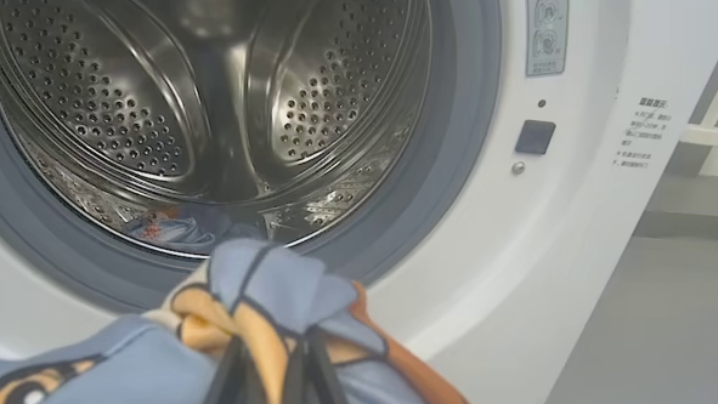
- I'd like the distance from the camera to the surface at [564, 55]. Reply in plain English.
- The z-distance from the camera to the surface at [564, 55] is 37.6 cm.
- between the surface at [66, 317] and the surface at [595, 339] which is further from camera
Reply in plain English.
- Comparing how far the surface at [66, 317] and the surface at [595, 339] are from the camera, the farther is the surface at [595, 339].
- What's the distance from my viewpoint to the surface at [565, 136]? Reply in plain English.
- The surface at [565, 136] is at a depth of 40.6 cm.
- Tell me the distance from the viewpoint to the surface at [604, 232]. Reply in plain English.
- The camera sees the surface at [604, 232] at a depth of 43.2 cm.
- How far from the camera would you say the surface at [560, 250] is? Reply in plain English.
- In this image, the depth of the surface at [560, 250] is roughly 42.9 cm.
